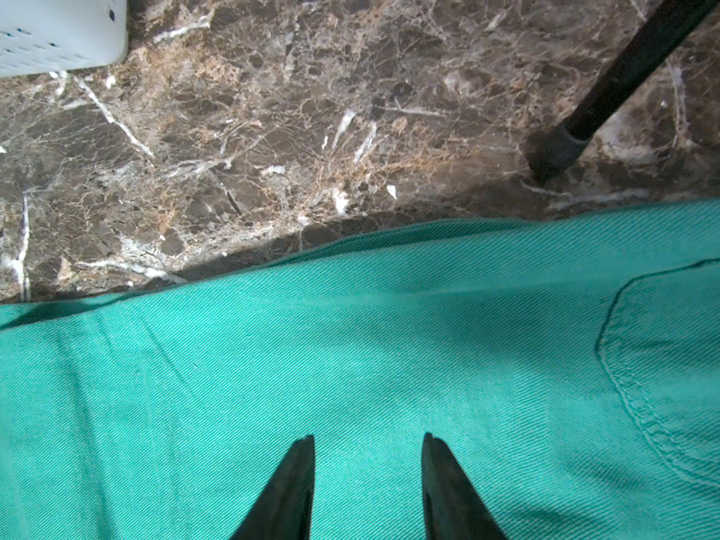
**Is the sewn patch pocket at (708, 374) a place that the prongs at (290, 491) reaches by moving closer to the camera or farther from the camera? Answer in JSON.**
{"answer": "farther"}

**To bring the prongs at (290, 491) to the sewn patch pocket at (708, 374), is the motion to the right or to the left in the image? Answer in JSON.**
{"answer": "right"}

